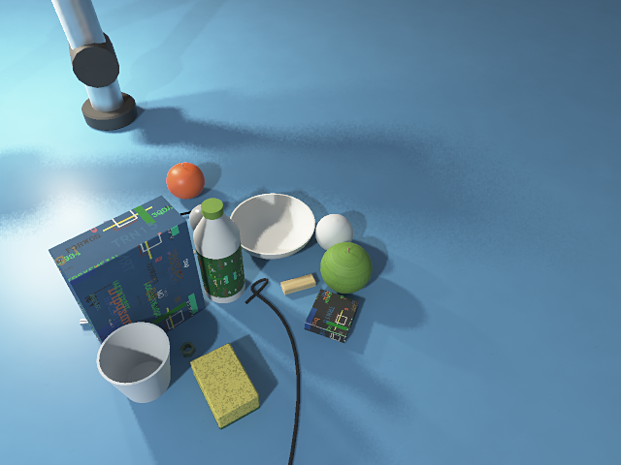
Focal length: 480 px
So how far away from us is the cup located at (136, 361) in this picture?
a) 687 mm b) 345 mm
a
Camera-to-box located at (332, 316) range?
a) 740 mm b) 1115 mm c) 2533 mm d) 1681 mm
a
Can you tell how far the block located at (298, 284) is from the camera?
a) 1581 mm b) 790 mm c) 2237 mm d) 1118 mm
b
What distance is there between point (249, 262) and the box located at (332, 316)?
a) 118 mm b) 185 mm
b
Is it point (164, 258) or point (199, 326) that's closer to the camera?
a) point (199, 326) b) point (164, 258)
b
